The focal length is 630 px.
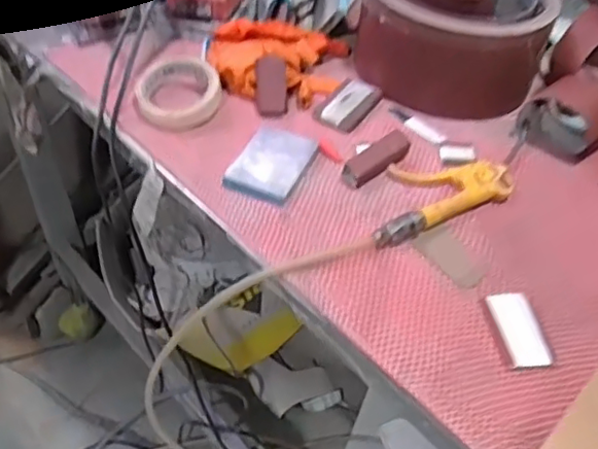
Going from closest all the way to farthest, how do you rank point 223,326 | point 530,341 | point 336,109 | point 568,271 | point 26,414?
1. point 530,341
2. point 568,271
3. point 336,109
4. point 223,326
5. point 26,414

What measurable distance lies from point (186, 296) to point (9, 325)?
18.71 inches

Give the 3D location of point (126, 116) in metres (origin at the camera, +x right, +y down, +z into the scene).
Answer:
(-0.194, -0.121, 0.710)

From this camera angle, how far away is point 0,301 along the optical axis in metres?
1.39

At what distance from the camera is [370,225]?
0.63 meters

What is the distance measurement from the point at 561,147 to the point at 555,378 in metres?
0.30

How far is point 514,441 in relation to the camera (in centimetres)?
47.5

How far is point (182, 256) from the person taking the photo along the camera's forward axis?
45.73 inches

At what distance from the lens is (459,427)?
480mm

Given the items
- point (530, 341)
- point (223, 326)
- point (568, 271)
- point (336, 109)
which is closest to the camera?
point (530, 341)

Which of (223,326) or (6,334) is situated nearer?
(223,326)

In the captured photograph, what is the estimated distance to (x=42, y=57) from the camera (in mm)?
797

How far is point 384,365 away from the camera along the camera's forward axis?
512 millimetres

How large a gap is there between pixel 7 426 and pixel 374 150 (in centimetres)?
98.8

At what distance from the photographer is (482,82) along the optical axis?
757 mm

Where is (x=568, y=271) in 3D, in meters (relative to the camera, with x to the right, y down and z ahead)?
(0.260, 0.045, 0.610)

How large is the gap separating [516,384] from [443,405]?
0.06 metres

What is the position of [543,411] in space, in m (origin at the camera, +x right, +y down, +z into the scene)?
(0.189, 0.144, 0.489)

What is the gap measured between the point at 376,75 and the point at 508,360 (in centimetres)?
40.5

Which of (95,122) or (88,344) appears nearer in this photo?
(95,122)

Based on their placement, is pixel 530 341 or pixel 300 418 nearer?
pixel 530 341

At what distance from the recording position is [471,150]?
687 millimetres

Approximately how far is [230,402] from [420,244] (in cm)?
77.9
